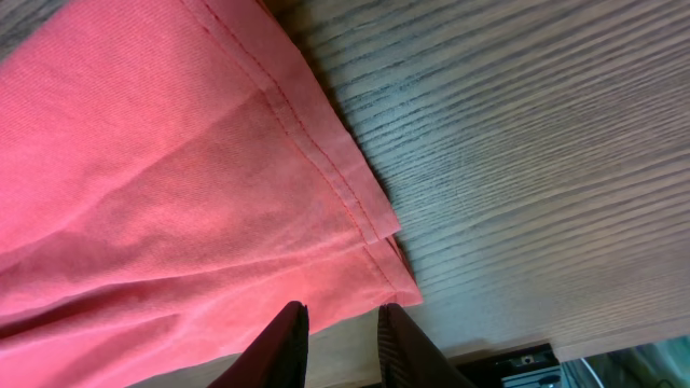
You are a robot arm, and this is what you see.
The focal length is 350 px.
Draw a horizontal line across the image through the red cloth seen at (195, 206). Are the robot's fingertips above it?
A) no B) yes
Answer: A
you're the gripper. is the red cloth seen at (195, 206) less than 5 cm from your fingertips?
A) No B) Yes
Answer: A
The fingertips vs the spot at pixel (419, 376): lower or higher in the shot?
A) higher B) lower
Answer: A
